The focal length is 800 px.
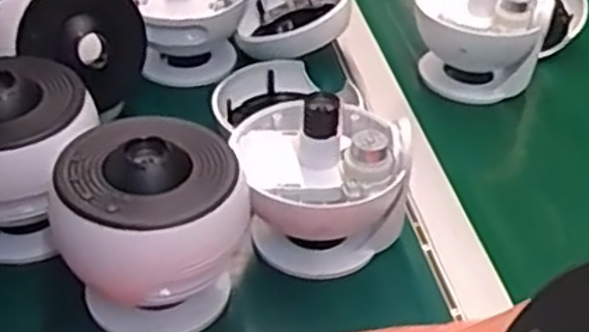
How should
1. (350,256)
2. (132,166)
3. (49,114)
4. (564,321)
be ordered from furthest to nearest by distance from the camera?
(350,256) → (49,114) → (132,166) → (564,321)

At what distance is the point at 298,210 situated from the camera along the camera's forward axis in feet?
1.655

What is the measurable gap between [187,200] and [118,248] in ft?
0.150

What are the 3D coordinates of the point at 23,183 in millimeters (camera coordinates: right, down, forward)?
(-165, 11, 494)

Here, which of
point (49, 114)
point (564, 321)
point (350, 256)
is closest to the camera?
point (564, 321)

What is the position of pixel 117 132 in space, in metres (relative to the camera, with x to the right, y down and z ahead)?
(-0.108, -0.020, 0.494)

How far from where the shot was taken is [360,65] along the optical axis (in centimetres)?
79.8

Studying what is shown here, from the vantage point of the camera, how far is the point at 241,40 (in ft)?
2.452

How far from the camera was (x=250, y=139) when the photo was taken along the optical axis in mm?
561

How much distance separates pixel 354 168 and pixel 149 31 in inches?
10.53

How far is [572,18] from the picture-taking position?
79.2 centimetres

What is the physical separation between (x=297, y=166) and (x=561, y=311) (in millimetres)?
312

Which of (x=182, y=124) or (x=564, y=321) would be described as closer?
(x=564, y=321)

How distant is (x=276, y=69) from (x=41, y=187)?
25.7cm

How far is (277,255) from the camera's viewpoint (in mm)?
568

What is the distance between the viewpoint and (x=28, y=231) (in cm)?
56.3

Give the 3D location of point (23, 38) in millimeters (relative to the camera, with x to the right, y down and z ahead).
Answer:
(-195, -91, 590)

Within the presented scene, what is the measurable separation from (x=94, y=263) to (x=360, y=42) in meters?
0.412

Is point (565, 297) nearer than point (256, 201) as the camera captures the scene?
Yes

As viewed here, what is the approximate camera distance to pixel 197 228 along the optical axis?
44.4 cm

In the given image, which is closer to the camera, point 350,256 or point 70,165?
point 70,165

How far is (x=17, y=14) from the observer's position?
1.948ft

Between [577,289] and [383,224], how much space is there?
311 mm
